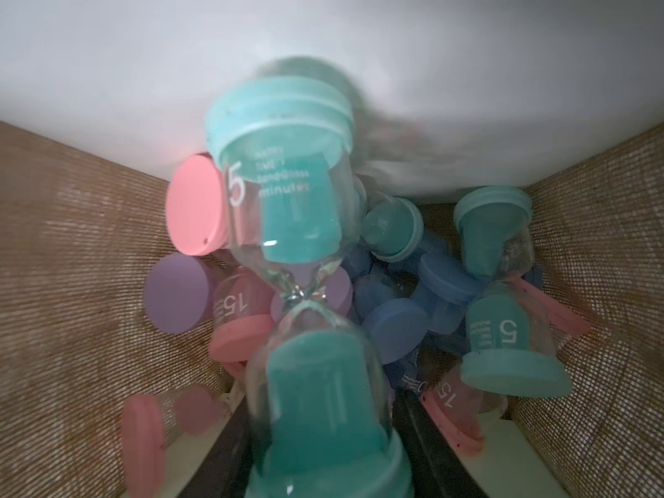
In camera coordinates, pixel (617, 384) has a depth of 12.8 cm.
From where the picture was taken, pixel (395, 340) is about 15.8 cm away.
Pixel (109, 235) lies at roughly 13.2 cm from the camera.
